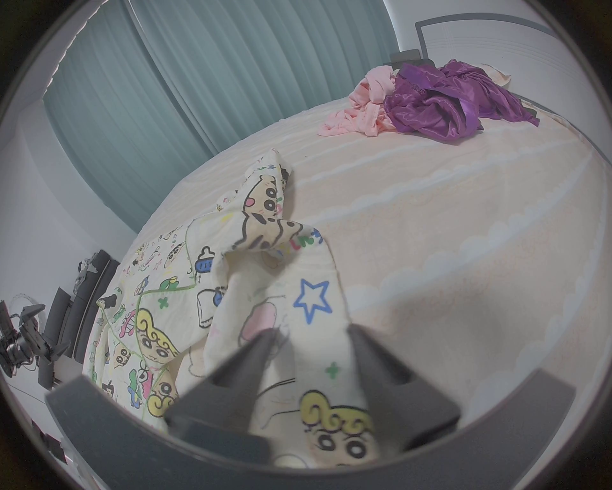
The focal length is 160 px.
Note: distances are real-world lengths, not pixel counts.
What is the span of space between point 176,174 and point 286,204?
68.15 inches

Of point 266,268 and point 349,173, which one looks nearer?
point 266,268

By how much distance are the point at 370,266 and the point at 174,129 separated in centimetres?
172.4

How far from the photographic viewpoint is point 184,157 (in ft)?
3.774

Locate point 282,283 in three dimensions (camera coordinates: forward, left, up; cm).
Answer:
(14.0, 2.0, -3.3)

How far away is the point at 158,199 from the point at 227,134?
3.527 ft

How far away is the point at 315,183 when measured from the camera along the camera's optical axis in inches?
7.34

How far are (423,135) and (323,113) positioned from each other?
1.577 feet

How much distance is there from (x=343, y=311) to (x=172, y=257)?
276mm

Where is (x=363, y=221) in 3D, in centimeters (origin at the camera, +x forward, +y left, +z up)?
(12.5, -4.5, 1.9)

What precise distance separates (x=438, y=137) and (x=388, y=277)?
0.216 meters

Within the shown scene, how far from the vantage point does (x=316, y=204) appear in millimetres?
160

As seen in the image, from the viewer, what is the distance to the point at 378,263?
0.324 feet

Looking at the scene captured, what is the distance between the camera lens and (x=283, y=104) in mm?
1011

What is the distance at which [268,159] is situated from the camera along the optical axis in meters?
0.190

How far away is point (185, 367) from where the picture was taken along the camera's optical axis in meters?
0.089

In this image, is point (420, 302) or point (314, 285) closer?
point (420, 302)

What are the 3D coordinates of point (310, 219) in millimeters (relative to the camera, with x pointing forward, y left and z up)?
(149, -5, 24)

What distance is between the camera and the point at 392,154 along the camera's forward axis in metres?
0.171

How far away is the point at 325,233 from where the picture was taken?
5.17 inches

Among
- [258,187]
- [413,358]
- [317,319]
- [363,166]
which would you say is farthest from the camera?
[363,166]

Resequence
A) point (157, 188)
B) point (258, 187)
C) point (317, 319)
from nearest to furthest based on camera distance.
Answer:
point (317, 319) < point (258, 187) < point (157, 188)

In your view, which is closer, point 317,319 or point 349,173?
point 317,319
